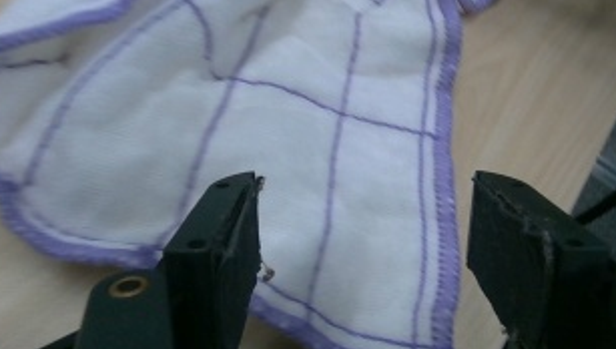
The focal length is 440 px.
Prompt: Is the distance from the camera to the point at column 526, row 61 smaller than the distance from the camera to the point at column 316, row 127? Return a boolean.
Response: False

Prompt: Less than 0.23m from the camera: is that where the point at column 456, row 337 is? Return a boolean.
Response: True

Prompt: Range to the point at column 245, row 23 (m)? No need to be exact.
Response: Roughly 0.20m

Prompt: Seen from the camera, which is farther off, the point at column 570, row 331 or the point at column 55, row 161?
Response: The point at column 55, row 161

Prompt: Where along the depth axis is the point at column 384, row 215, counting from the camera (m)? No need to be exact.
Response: Roughly 0.16m

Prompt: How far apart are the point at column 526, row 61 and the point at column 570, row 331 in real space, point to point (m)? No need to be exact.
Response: Roughly 0.20m

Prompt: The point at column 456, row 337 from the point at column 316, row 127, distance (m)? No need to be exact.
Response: Roughly 0.09m

